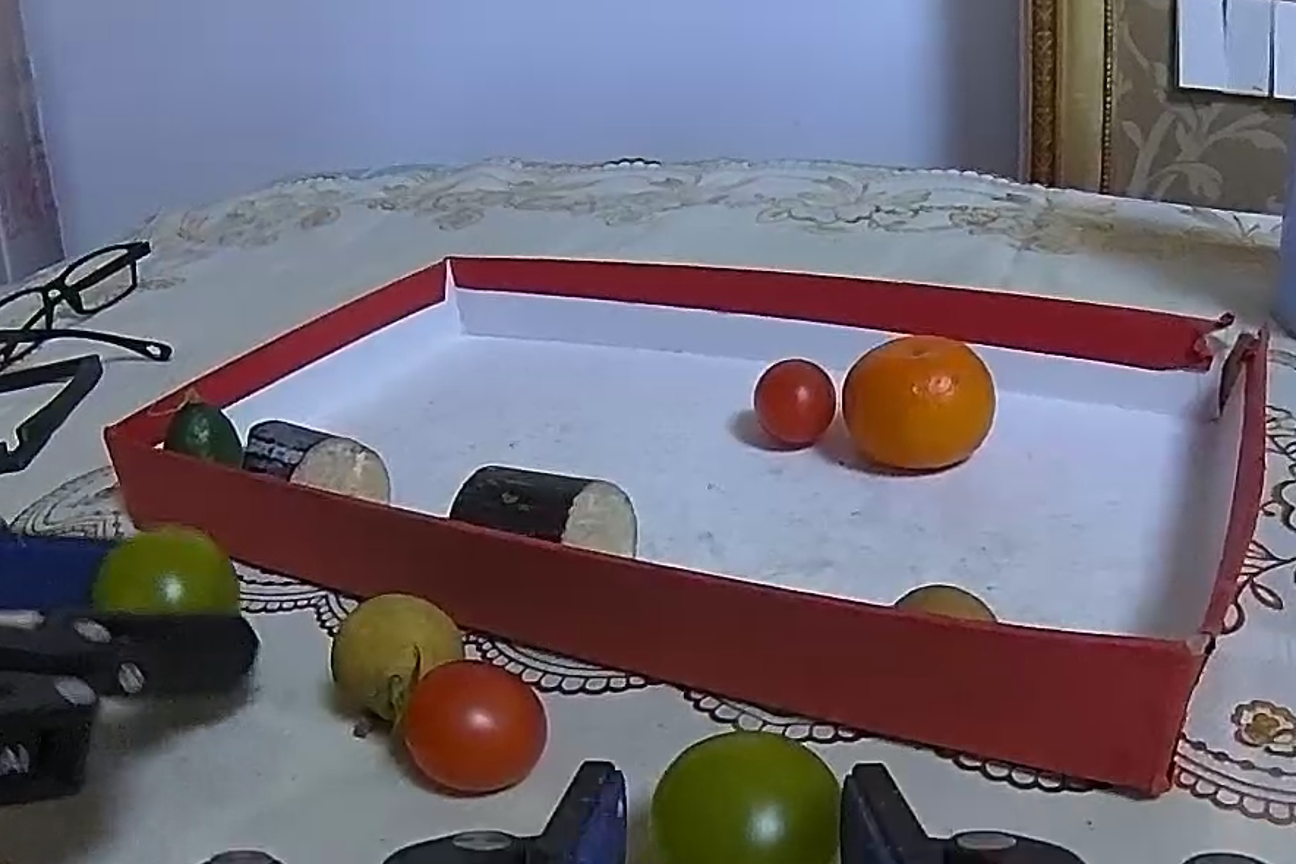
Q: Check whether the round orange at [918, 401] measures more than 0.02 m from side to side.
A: yep
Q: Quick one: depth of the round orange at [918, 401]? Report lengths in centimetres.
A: 30.6 cm
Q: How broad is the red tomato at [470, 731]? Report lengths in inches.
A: 1.1 in
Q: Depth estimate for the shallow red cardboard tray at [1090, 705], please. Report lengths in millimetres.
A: 191 mm
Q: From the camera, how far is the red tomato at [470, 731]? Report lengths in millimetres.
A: 203 mm
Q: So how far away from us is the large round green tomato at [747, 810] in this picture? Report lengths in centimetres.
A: 14.4 cm
